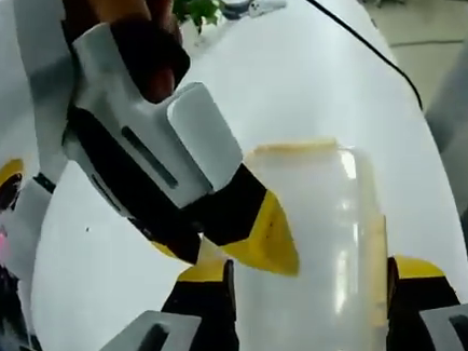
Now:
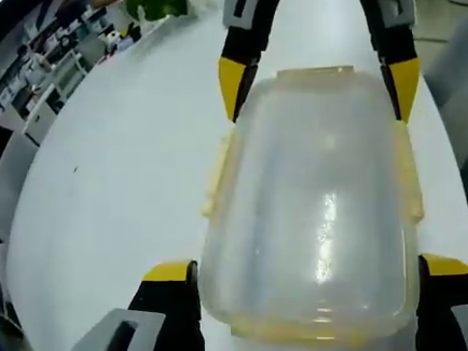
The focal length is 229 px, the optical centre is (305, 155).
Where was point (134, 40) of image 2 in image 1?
hidden
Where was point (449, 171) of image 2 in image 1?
[446, 234]
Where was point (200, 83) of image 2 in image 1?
hidden
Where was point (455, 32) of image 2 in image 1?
[452, 62]
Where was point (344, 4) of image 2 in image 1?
[333, 31]
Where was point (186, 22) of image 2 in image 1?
hidden
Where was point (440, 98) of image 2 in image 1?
[440, 138]
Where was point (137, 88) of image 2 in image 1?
hidden
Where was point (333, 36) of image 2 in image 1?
[322, 75]
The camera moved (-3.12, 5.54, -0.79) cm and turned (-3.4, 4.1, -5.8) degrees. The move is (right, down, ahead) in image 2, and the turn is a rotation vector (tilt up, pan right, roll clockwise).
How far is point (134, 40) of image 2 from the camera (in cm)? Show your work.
Match in image 1: hidden, so can't triangulate
Depth by eye ≈ 61.1 cm
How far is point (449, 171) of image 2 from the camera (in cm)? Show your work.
Match in image 1: (446, 234)
Lens distortion: too large to triangulate
Depth by eye ≈ 18.5 cm
